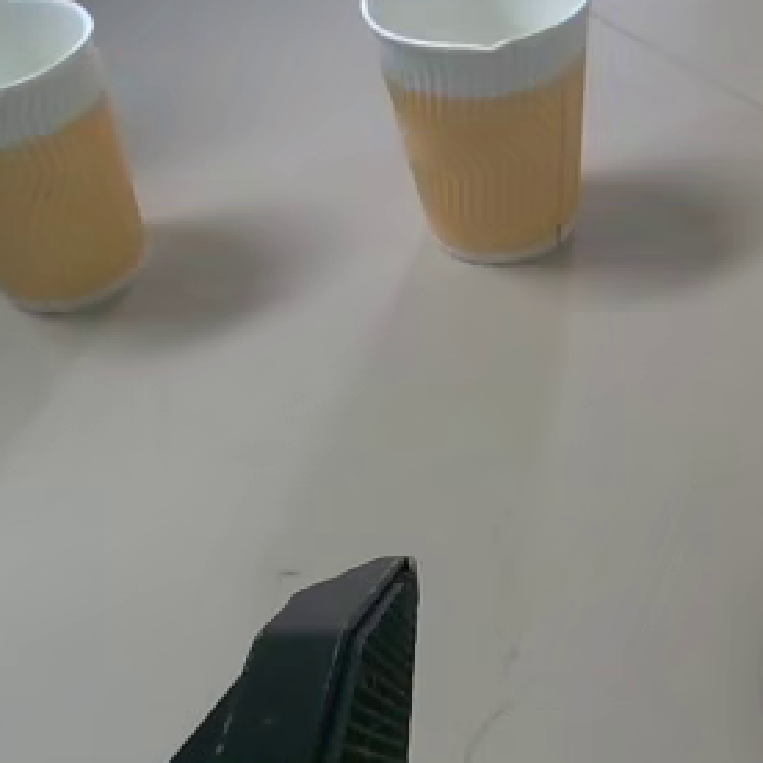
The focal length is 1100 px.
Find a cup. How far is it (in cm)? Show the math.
Pixel: (476, 23)
Endpoints: (393, 102), (581, 102)
Size in the image = 581 − 393 = 188 px
Real size ≈ 5.9 cm
Depth = focal length × real size / size in the image = 1100 × 5.9 / 188 = 34.5 cm
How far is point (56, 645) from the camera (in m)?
0.275
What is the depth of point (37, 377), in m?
0.353
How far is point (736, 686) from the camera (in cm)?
24.4
